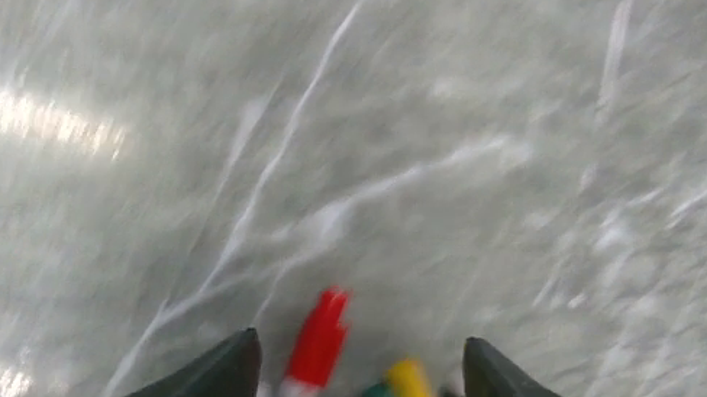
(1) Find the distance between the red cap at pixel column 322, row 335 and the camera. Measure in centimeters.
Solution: About 19.1 cm.
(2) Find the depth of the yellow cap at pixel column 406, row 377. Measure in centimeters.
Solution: About 21.1 cm.
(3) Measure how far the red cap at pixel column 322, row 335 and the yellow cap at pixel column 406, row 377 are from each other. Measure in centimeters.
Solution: About 3.9 cm.
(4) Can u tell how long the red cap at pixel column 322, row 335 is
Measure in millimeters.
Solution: About 34 mm.
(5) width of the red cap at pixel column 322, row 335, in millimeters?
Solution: About 15 mm.
